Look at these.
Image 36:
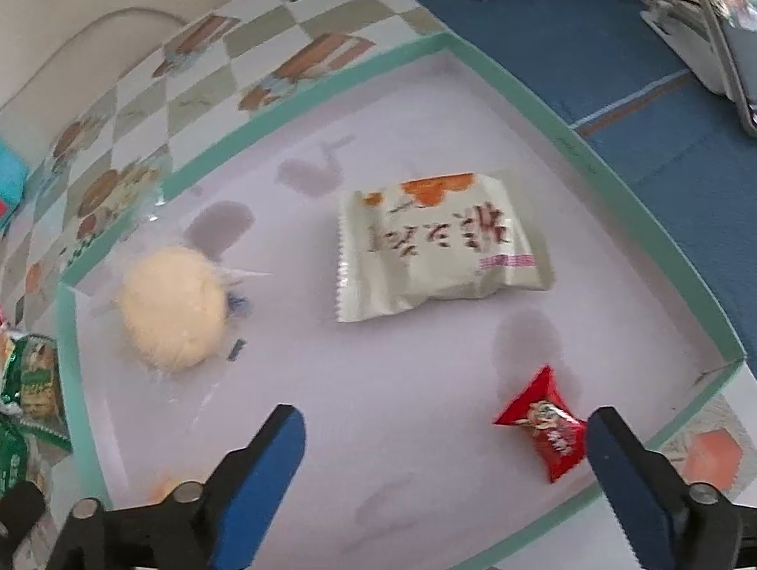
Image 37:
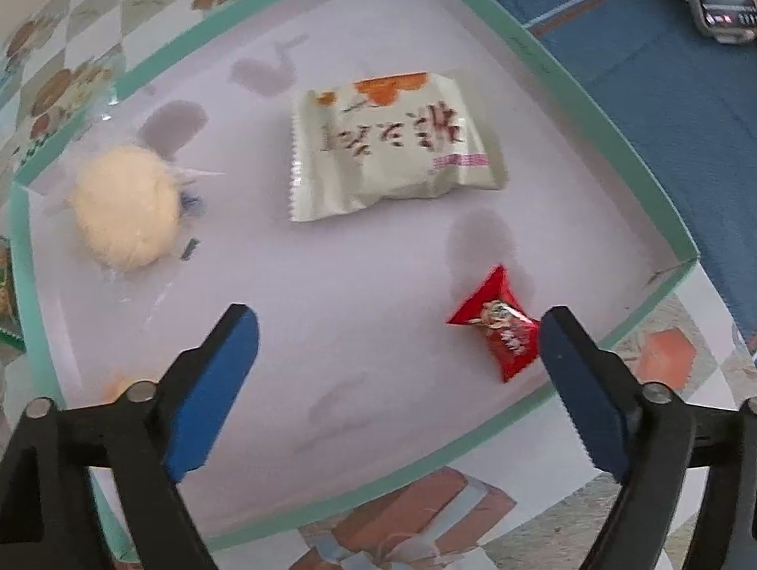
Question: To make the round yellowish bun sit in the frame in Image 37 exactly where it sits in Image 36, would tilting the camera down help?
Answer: No

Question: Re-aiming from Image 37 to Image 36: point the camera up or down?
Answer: Up

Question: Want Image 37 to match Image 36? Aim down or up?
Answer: Up

